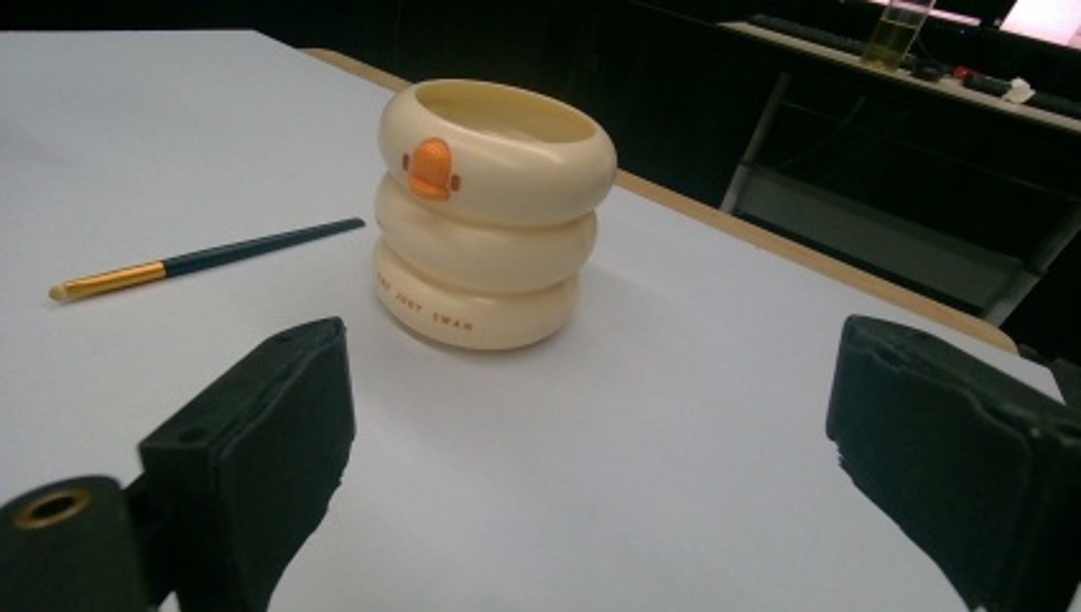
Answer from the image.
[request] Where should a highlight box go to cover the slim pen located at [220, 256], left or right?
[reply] left
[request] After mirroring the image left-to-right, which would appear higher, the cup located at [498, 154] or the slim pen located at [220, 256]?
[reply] the cup
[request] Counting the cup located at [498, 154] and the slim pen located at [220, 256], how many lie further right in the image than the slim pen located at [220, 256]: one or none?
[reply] one
